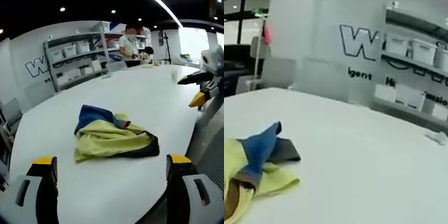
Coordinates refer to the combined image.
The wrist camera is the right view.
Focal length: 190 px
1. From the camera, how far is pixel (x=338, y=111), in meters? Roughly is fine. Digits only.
0.98
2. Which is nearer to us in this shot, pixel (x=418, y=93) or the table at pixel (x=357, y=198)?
table at pixel (x=357, y=198)
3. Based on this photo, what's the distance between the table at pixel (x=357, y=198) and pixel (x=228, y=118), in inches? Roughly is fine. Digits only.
20
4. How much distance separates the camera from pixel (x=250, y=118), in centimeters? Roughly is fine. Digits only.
62
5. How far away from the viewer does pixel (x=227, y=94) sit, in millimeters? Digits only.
2271
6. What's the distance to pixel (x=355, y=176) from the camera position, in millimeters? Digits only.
410
